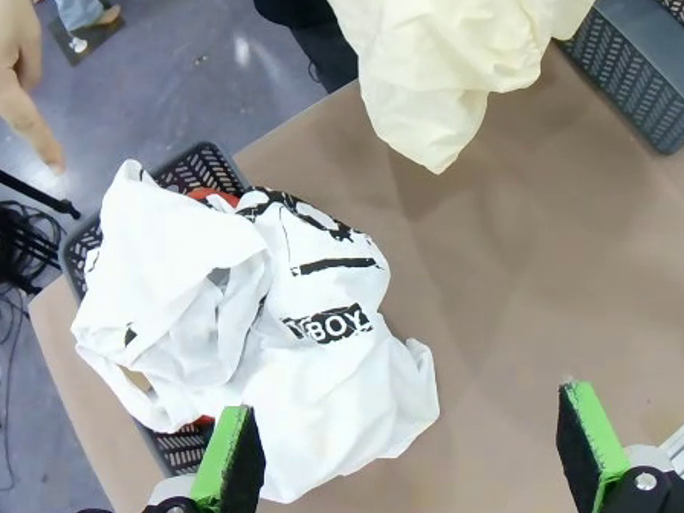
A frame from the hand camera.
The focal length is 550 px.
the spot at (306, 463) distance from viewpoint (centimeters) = 45
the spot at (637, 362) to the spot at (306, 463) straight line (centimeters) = 38
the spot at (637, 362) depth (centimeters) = 55
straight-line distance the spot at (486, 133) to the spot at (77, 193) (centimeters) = 158
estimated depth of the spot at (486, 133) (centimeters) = 66
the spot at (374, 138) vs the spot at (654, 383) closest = spot at (654, 383)
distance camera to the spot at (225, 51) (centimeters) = 186
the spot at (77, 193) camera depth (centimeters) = 179
